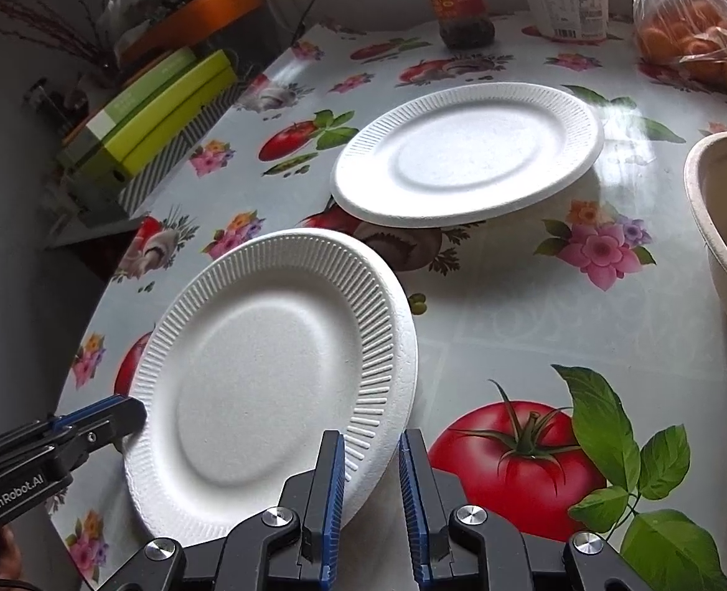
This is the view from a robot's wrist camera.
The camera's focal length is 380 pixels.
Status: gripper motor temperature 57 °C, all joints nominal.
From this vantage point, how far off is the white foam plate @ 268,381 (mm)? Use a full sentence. The camera sees the white foam plate @ 268,381 at a depth of 169 mm.
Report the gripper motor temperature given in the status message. 57 °C
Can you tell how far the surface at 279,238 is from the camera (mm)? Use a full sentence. The estimated depth of the surface at 279,238 from the camera is 197 mm.
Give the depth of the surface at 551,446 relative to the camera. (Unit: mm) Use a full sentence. From the viewpoint of this photo, the surface at 551,446 is 116 mm away.
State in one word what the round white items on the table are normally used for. Eating
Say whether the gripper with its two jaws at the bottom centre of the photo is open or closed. The gripper is partly open, with a gap between its jaws.
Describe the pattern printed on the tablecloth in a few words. Tomatoes, flowers and green leaves
